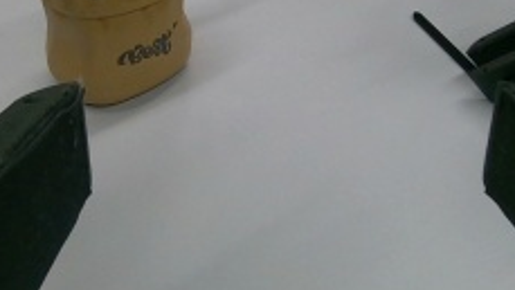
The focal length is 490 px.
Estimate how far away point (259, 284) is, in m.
0.201
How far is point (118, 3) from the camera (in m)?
0.242
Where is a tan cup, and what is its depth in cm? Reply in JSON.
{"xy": [118, 32], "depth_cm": 25.1}
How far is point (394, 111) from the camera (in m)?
0.280
